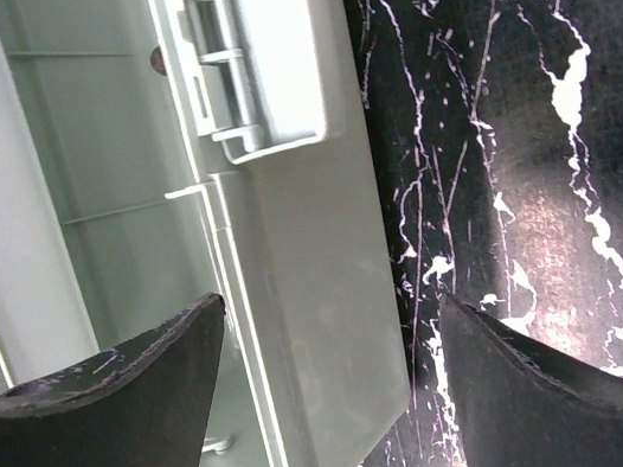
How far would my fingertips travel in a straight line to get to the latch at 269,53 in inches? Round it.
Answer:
Distance from the claw tips to the latch at 269,53 is estimated at 3 inches.
